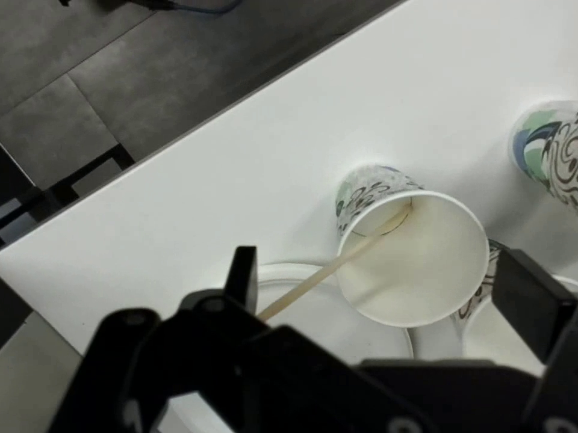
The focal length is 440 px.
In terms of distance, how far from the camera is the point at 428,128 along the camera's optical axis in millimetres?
338

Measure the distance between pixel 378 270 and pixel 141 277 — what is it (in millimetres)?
200

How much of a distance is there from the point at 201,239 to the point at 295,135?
11.6 cm

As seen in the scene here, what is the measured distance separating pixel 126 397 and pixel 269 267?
28.4 cm

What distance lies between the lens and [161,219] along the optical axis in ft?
1.178

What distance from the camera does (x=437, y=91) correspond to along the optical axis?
328 millimetres

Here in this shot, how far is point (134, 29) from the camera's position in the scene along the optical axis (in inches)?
43.23

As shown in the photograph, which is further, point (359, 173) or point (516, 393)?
point (359, 173)

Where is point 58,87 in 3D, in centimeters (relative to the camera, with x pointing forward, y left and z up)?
(114.3, 59.3, 33.3)

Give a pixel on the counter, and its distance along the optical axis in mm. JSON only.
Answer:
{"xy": [264, 204], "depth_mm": 357}

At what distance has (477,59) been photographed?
12.60 inches

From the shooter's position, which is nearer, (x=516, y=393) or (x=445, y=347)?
(x=516, y=393)

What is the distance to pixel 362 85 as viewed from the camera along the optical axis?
1.067 feet

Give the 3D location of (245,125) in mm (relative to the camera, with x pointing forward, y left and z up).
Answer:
(334, 32, 68)

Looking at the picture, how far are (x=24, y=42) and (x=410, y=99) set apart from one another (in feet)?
3.692

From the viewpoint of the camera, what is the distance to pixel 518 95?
1.085ft

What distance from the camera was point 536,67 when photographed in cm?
32.3

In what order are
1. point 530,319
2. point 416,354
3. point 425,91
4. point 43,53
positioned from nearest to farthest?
point 530,319, point 425,91, point 416,354, point 43,53
